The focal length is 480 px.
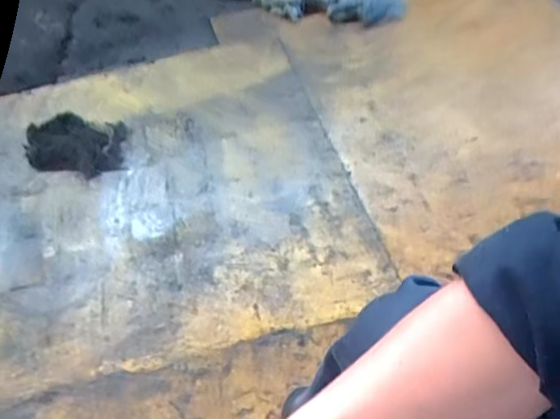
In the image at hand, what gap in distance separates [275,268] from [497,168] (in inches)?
20.84

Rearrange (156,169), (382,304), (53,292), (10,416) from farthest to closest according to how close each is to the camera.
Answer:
(156,169)
(53,292)
(10,416)
(382,304)

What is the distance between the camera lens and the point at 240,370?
837 mm

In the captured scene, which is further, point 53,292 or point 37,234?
point 37,234

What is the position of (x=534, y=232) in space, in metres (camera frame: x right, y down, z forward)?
(0.150, 0.014, 0.285)

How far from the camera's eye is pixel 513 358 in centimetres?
26.8

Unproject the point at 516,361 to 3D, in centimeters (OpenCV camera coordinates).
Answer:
(13.1, 8.4, 26.8)

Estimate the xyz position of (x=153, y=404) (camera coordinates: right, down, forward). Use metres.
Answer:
(-0.213, 0.329, 0.816)

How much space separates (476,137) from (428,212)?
0.23 m

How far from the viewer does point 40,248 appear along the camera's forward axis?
3.538 ft

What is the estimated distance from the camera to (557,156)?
1062 mm

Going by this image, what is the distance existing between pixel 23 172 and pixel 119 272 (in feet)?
1.54

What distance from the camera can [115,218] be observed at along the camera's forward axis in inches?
43.64

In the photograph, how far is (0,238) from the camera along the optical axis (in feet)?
3.63

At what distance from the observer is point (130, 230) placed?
108.7cm

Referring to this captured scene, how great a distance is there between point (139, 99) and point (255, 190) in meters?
0.58

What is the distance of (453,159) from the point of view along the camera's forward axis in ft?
3.54

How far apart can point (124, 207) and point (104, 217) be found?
51 mm

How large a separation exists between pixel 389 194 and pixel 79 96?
39.00 inches

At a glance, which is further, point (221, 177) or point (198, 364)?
point (221, 177)

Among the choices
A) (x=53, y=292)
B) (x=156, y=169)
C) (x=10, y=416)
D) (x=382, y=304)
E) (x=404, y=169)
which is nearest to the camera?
(x=382, y=304)

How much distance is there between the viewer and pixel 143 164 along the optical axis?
48.45 inches

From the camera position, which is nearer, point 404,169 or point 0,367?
point 0,367
